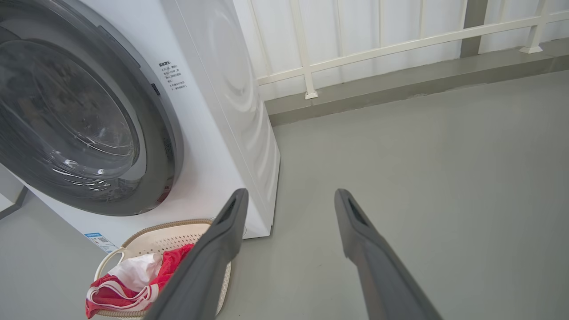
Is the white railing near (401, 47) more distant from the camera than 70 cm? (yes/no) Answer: Yes.
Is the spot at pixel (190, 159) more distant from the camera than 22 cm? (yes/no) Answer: Yes.
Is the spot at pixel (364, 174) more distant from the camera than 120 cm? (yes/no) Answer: No.
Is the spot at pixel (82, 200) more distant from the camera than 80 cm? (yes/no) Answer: No.
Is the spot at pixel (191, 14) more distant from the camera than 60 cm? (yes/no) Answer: No.
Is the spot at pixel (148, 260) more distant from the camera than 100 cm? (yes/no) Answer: No.
